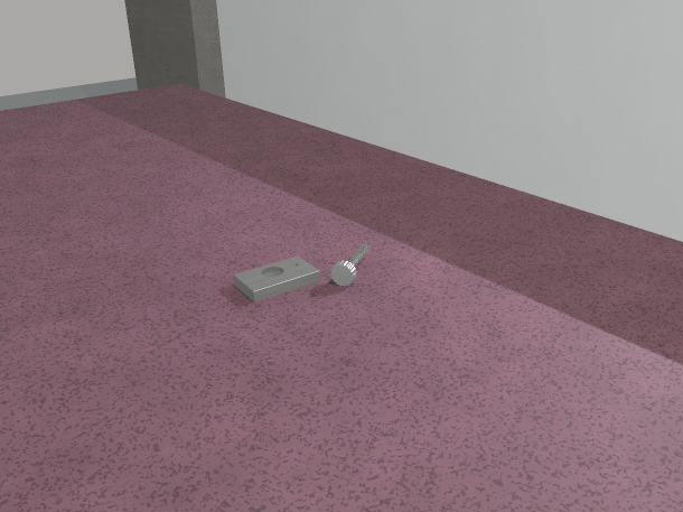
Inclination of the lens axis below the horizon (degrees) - 25 degrees
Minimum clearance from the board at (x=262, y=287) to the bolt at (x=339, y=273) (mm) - 13 millimetres
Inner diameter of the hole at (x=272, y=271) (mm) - 22 millimetres
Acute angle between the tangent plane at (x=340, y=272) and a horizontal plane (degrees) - 89 degrees
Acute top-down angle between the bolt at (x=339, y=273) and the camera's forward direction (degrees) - 22 degrees
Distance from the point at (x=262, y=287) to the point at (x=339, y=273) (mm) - 76 millimetres
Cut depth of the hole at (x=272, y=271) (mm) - 5 millimetres
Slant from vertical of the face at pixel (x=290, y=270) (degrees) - 90 degrees
